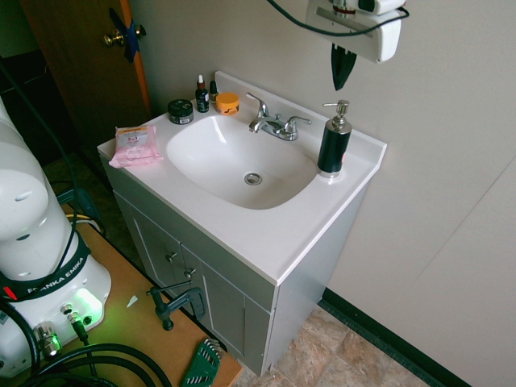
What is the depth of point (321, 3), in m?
0.589
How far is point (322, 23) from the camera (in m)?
0.607
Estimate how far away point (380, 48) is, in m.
0.524
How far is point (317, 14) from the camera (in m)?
0.606
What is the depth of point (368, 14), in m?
0.506
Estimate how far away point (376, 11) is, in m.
0.487
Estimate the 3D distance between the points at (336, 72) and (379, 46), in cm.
12.8
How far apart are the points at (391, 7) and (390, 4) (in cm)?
0.6
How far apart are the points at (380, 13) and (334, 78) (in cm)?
18.0
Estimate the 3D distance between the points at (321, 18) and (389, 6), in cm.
15.2
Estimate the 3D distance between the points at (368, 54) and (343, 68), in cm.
7.6
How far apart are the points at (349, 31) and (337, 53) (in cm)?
6.0
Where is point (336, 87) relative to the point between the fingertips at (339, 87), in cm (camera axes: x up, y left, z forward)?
-0.3, 0.8, -1.0
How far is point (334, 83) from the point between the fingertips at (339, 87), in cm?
1.7
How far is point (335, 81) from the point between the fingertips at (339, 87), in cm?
2.0
